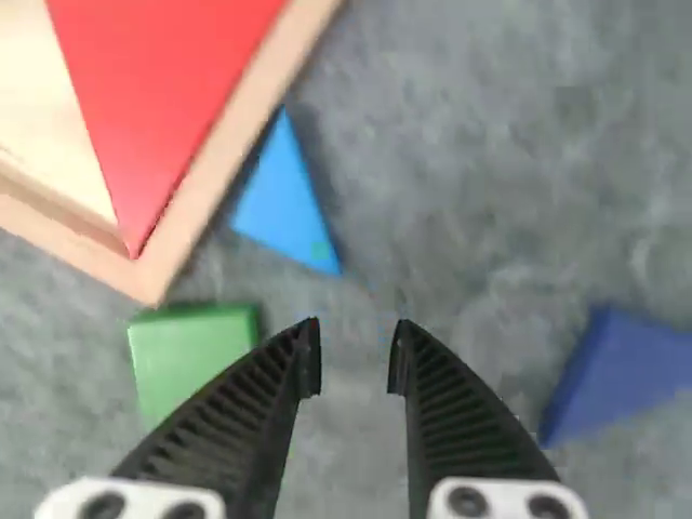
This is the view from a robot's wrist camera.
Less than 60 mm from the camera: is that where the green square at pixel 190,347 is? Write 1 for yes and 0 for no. 0
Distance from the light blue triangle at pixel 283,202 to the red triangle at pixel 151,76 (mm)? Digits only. 45
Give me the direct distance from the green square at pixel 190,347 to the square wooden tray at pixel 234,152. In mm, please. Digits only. 58
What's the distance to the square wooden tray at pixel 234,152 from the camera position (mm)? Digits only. 128
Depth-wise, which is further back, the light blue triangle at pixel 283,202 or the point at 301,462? point at 301,462
